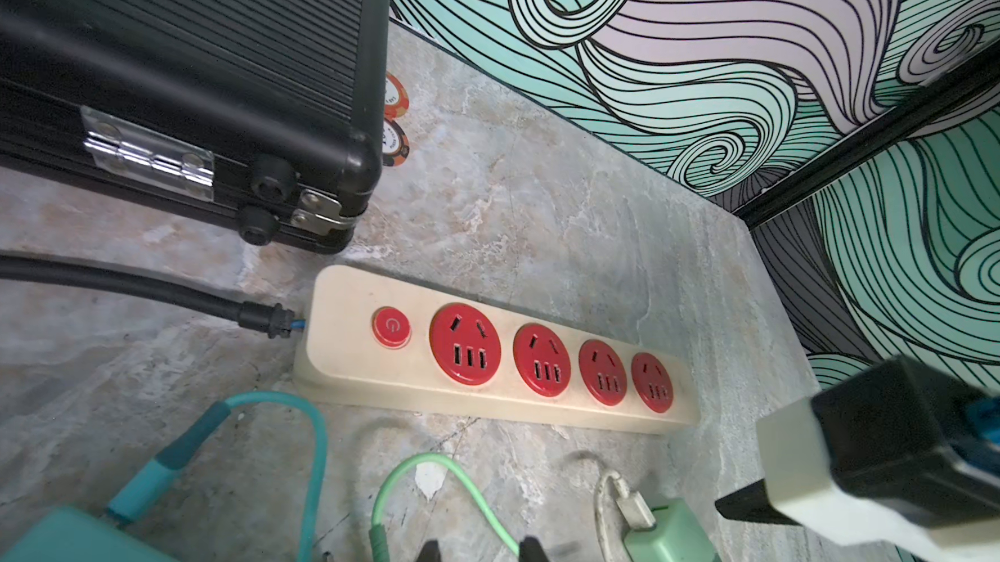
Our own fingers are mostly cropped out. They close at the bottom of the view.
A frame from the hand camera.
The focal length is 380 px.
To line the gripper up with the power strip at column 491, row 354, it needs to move 5 mm right.
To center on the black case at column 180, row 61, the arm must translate left.
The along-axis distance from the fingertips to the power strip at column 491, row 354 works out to 94 mm.
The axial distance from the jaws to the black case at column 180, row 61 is 78 mm.
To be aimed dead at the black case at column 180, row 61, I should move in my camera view up.
